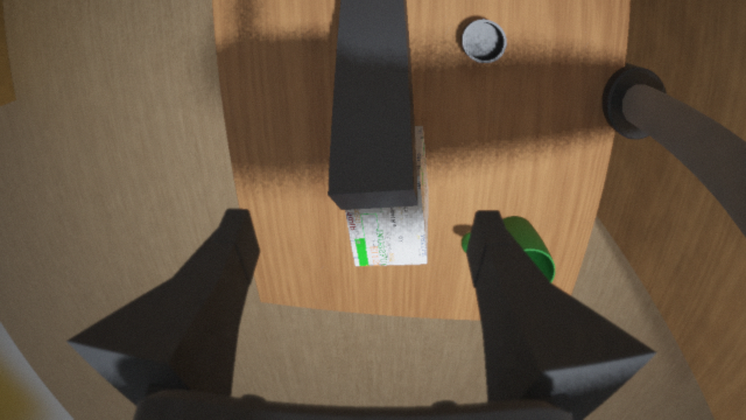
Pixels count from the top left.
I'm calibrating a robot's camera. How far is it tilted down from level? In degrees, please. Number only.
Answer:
61
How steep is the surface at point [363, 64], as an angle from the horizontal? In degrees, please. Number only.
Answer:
45
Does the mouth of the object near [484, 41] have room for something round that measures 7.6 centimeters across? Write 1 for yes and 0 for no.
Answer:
0
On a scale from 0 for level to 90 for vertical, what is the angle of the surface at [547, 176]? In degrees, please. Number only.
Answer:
0
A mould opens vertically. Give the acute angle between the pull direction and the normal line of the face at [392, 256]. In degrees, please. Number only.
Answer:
0
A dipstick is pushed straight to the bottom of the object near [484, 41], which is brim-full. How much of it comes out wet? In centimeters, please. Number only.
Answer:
2.9
